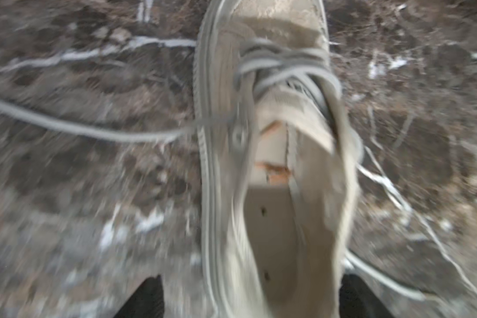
(1) which way from the gripper is the worn beige shoe seen at (281,158) in the image, left or right?
Solution: Right.
(2) State whether the tongue seen at (285,103) appears to the left or right of the gripper in the photo.
Solution: Right.
(3) Compared to the worn beige shoe seen at (281,158), which way vertically is the tongue seen at (285,103) in the image, down or up?
Solution: Up.
